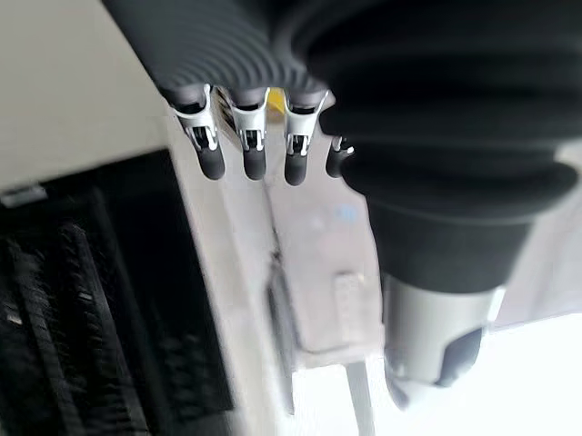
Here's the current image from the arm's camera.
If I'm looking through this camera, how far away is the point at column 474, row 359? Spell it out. Three inches.
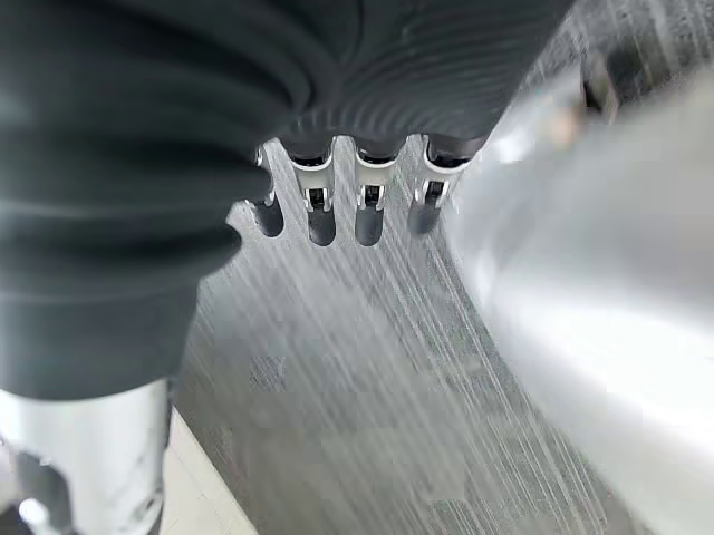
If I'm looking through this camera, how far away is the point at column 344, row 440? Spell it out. Forty-three inches.
